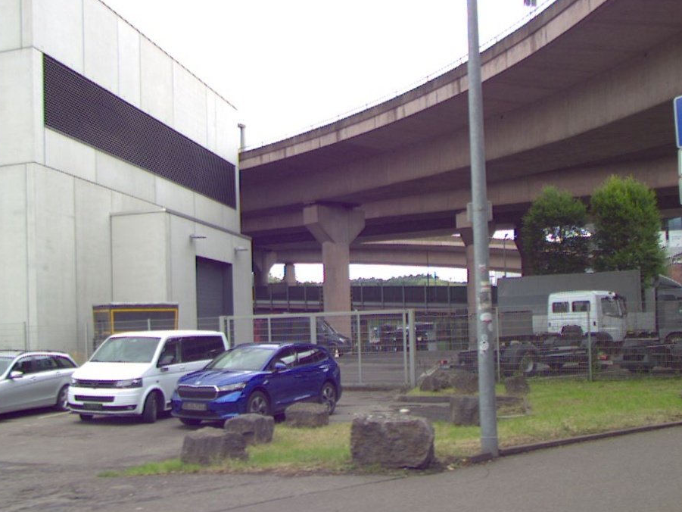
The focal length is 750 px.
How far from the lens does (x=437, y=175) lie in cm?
4514

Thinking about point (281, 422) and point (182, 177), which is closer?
point (281, 422)

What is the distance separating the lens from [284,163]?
2094 inches

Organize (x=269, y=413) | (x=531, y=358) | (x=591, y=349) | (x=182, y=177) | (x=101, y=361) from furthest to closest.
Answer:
(x=182, y=177), (x=531, y=358), (x=591, y=349), (x=101, y=361), (x=269, y=413)

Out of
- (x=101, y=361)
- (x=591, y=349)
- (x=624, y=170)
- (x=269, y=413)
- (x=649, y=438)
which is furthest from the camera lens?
(x=624, y=170)

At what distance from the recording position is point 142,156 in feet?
122

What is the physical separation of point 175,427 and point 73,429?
6.40 ft

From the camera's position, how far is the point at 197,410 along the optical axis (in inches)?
561

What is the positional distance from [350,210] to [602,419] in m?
46.8

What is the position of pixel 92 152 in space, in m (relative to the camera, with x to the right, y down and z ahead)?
(-10.91, -4.37, 32.49)

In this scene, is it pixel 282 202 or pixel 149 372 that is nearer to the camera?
pixel 149 372

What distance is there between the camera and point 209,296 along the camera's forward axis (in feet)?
127

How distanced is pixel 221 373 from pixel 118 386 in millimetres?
2269

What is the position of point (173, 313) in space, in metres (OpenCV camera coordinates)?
(-6.63, 2.17, 29.19)

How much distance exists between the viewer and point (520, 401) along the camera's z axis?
1848 centimetres

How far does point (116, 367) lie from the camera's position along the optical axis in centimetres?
1523

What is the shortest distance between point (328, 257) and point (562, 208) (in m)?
17.0

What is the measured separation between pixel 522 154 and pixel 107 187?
20552 millimetres

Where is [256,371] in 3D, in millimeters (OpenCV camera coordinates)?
(-1675, 2180, 14586)

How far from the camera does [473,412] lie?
13788mm

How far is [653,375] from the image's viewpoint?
2152 cm

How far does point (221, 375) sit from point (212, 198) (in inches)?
1281

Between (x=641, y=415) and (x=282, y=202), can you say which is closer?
(x=641, y=415)
